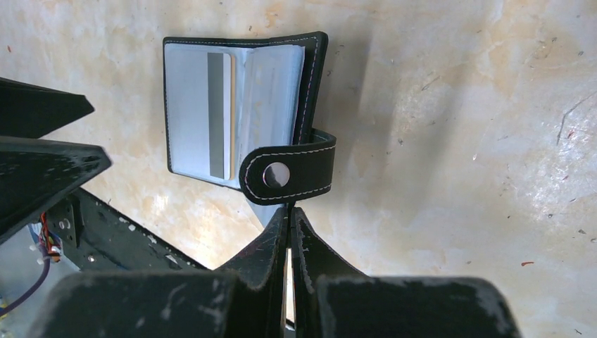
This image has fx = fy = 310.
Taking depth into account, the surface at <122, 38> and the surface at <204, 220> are 6.6 inches apart.
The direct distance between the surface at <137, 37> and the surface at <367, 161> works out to 8.2 inches.
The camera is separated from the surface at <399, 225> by 6.7 inches.
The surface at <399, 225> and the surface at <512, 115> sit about 3.0 inches from each other.
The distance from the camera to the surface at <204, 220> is 10.1 inches.
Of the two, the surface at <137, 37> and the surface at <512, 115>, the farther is the surface at <137, 37>.
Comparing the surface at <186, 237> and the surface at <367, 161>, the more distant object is the surface at <186, 237>.
